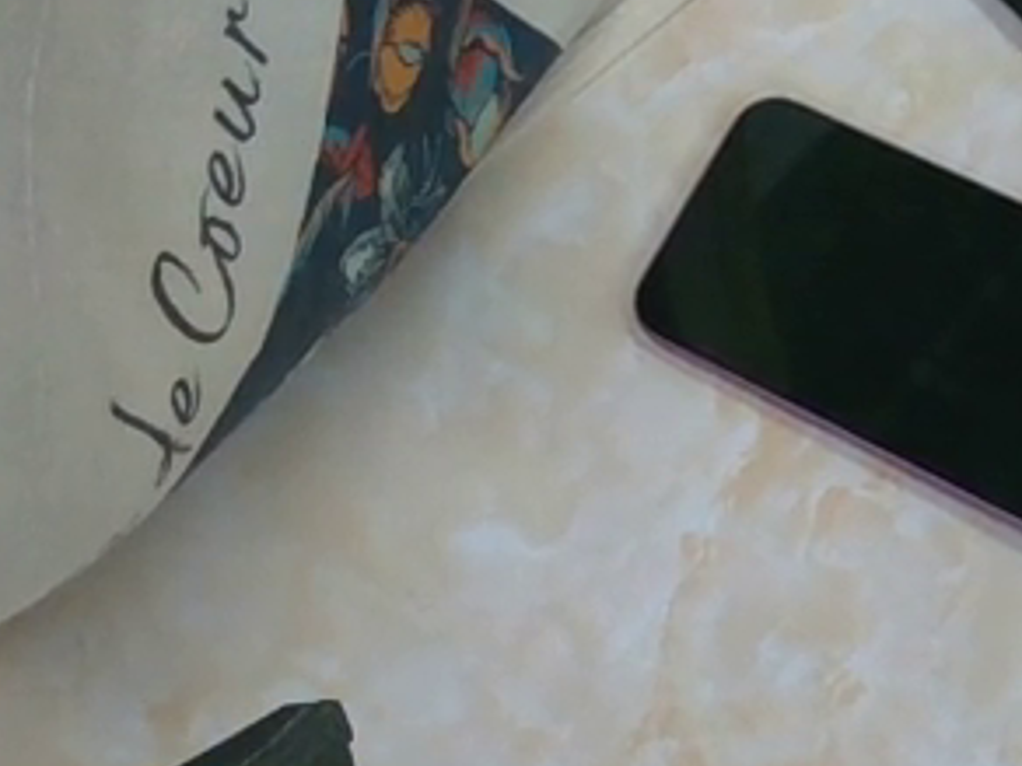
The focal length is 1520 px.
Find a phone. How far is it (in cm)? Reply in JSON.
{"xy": [960, 330], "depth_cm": 36.7}
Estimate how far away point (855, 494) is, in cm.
37.1
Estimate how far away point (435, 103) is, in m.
0.320
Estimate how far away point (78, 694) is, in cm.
39.9
